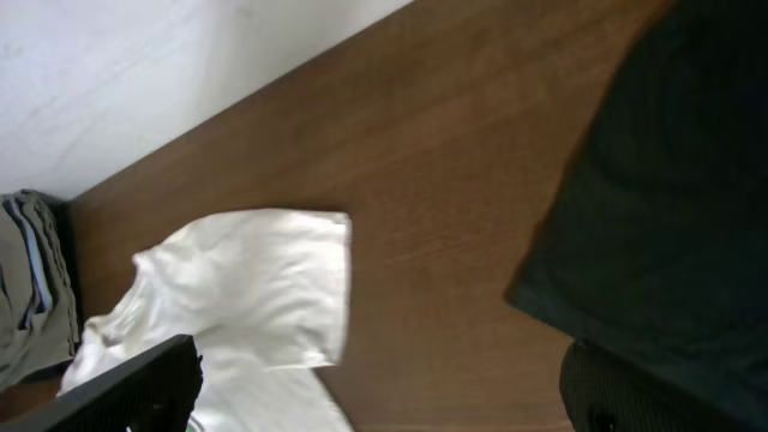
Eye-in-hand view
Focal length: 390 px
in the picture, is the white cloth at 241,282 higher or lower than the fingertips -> In the picture, the white cloth at 241,282 appears higher than the fingertips.
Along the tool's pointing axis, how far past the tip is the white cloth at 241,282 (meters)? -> 0.310 m more.
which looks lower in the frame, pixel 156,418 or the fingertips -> In the frame, pixel 156,418 appears lower than the fingertips.
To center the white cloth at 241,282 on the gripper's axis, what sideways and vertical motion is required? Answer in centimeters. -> It's 16.5 cm to the left and 19.1 cm down.
